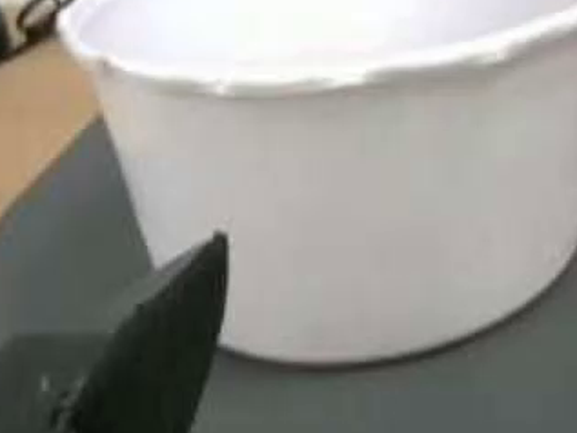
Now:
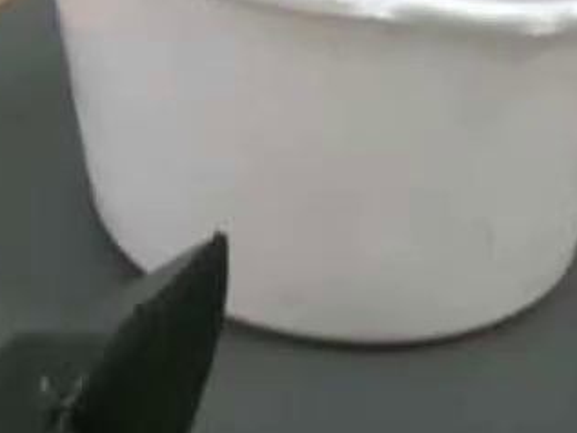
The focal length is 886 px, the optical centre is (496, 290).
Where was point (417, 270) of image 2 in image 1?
[425, 285]
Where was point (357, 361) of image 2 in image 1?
[387, 374]
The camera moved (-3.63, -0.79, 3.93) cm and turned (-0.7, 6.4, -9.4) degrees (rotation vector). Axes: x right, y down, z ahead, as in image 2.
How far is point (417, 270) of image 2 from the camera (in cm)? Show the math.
In image 1: (425, 285)
Lens distortion: small
Without the rotation = (425, 285) rotated by (0.7, -6.4, 9.4) degrees = (327, 254)
Shift in x = 327 − 417 = -90 px
Pixels from centre = 327 − 496 = -169 px
Depth = (focal length × move right − pixels from centre × move ahead) / shift = (886 × (-3.63) − (-169) × 3.93) / (-90) = (-3216.18 − (-664.17)) / (-90) = -2552.01 / (-90) = 28.4 cm
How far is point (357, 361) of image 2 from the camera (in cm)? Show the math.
In image 1: (387, 374)
Lens distortion: small, but non-square pixels can throw off triangulation
Depth ≈ 29.3 cm
